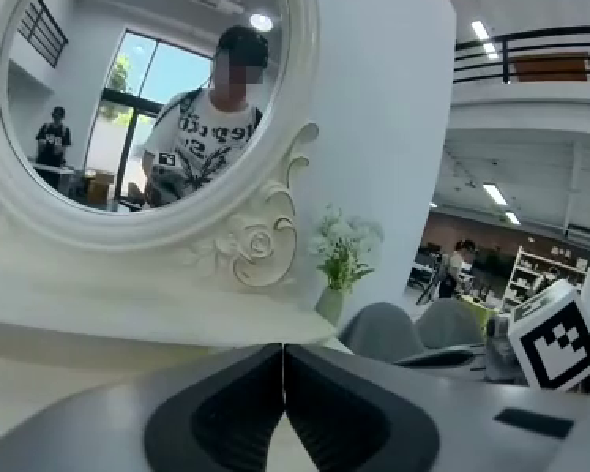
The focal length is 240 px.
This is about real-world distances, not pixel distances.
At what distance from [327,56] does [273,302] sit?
0.489 metres

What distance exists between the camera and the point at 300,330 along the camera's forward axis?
354 mm

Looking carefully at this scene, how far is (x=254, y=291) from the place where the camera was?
42.1cm

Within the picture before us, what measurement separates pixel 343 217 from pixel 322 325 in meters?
0.193

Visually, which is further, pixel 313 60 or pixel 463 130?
pixel 463 130

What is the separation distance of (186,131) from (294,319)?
1.133ft

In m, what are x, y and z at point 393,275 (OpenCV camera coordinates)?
(0.325, 0.131, 0.755)

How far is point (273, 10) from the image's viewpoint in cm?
32.8

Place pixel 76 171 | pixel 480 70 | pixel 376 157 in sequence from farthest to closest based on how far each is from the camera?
pixel 480 70 > pixel 376 157 > pixel 76 171

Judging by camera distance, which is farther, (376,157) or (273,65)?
(376,157)

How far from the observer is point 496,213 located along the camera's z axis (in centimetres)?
421.6

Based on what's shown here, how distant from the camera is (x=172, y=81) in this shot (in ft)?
0.990

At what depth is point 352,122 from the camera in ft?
1.583

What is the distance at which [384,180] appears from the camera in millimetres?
595

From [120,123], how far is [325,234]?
0.376 m

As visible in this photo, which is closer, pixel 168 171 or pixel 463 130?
pixel 168 171

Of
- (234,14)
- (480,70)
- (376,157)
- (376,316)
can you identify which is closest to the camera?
(234,14)

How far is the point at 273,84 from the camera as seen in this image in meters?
0.360

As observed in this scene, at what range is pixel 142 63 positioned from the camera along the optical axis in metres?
0.273

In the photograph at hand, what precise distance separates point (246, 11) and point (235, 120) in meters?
0.210

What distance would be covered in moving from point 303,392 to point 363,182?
52.4 centimetres

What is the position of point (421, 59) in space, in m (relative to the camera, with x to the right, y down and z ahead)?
(0.400, -0.543, 0.587)

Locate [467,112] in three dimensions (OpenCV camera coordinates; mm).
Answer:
(1960, -1367, 2180)
